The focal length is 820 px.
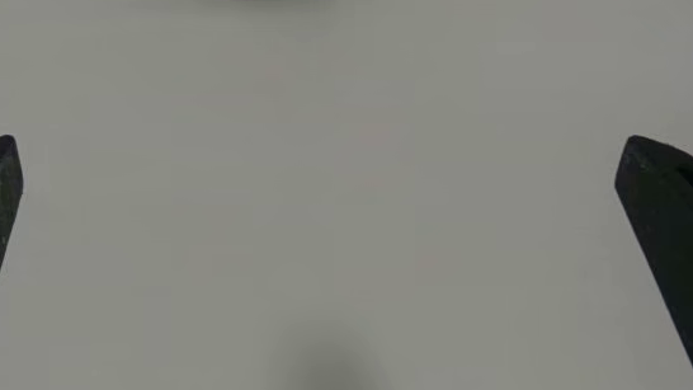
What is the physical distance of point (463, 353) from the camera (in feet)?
0.81

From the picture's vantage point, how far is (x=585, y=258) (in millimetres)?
274

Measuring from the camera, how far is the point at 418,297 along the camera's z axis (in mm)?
260

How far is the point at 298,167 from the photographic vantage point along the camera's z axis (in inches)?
11.61

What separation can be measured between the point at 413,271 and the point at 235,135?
0.283 feet

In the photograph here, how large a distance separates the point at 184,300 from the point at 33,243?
0.189 ft

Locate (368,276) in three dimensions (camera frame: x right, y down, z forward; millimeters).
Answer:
(6, 26, 265)

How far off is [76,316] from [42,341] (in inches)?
0.50

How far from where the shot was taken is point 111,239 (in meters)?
0.27

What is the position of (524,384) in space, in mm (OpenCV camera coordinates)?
(50, 54, 242)

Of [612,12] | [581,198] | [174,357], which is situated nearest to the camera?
[174,357]

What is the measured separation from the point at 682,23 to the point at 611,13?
29 mm

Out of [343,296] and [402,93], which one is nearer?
[343,296]

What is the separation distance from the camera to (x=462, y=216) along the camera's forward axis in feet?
0.93

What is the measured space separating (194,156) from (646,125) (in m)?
0.17

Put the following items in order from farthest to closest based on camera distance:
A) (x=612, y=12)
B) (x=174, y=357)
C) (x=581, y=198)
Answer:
(x=612, y=12), (x=581, y=198), (x=174, y=357)

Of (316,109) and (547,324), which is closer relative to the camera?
(547,324)

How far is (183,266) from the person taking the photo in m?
0.26

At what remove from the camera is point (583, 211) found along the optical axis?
287 millimetres

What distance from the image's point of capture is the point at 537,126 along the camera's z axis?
314 millimetres

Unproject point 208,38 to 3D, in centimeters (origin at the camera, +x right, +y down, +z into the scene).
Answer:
(-5.9, -6.6, 34.2)

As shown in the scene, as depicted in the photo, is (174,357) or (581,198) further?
(581,198)

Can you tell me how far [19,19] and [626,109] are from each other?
0.25 m
